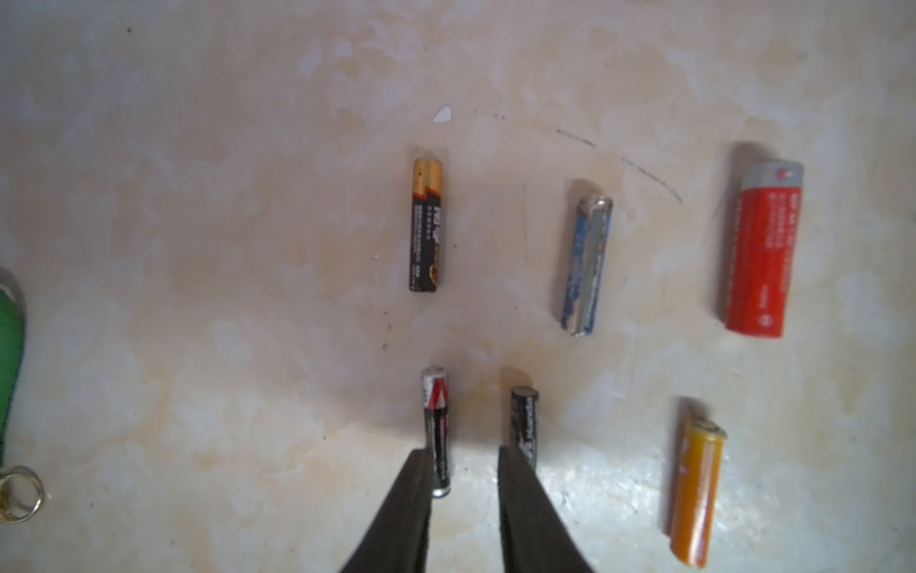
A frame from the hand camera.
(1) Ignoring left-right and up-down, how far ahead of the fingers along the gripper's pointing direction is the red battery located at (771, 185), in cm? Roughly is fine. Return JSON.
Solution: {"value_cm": 3}
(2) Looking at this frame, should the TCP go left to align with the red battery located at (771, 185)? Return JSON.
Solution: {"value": false}
